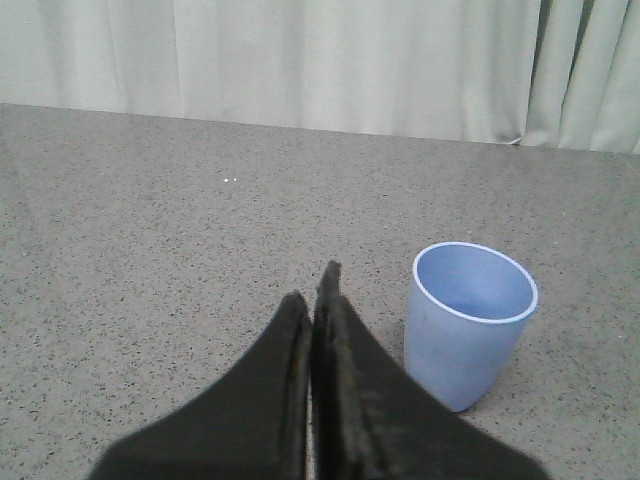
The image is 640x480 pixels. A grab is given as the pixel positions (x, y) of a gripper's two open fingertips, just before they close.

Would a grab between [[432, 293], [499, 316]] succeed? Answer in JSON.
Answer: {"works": false, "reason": "misses"}

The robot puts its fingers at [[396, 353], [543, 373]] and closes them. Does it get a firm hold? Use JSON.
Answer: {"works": false, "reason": "slips"}

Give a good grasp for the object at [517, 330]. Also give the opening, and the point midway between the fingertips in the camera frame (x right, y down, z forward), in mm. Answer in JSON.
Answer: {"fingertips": [[400, 284], [535, 331]], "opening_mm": 90, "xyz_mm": [97, 60, 330]}

